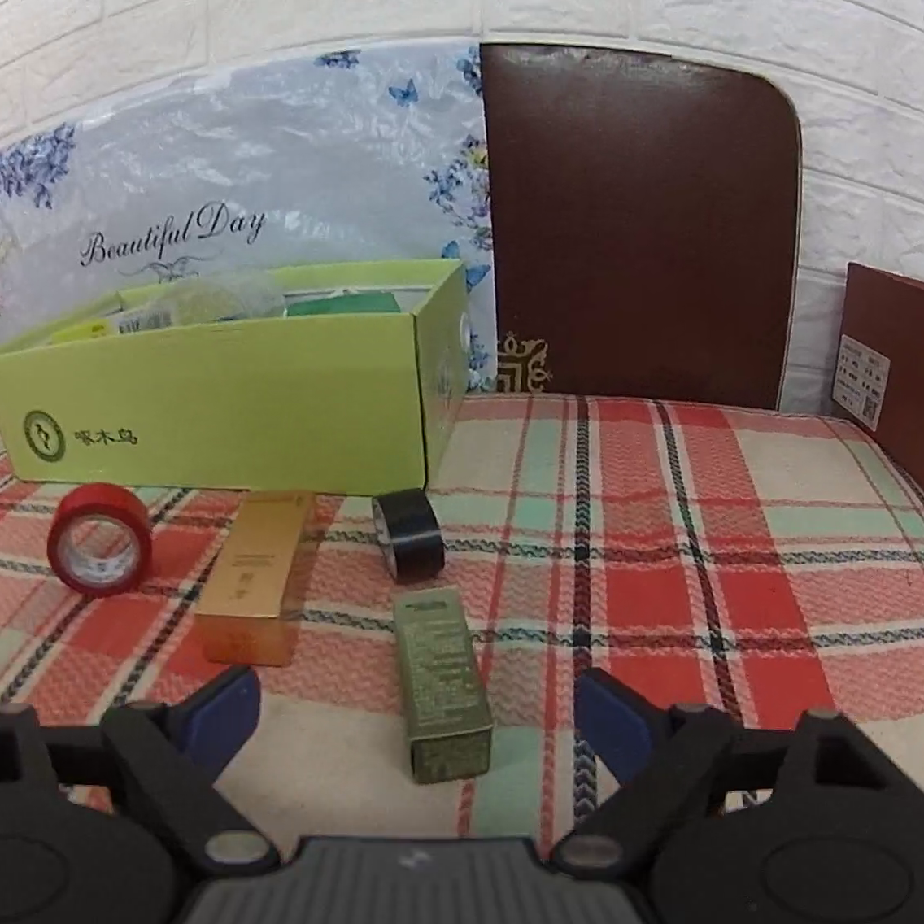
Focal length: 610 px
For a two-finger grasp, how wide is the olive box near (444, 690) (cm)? 2.3 cm
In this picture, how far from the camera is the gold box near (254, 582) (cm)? 20.6 cm
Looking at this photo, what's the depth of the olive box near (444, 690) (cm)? 16.4 cm
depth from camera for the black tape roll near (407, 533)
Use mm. 226 mm
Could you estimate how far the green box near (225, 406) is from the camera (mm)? 277 mm
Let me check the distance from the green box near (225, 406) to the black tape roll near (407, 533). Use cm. 11.8 cm
